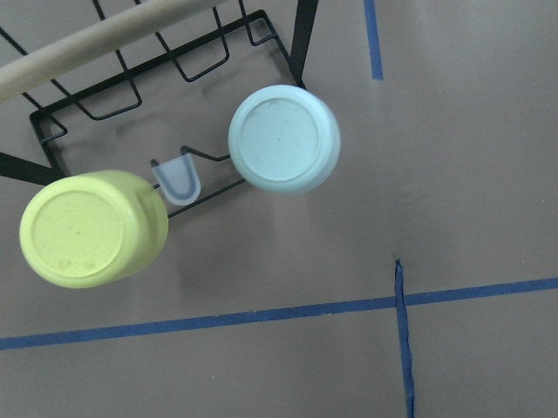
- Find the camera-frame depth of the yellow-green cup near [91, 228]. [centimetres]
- 20.6cm
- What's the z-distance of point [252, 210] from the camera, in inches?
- 14.5in
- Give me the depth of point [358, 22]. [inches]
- 15.1in
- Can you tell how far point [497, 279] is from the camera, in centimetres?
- 37.6cm
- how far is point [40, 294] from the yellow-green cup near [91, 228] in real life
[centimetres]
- 19.9cm
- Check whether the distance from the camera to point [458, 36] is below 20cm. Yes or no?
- no
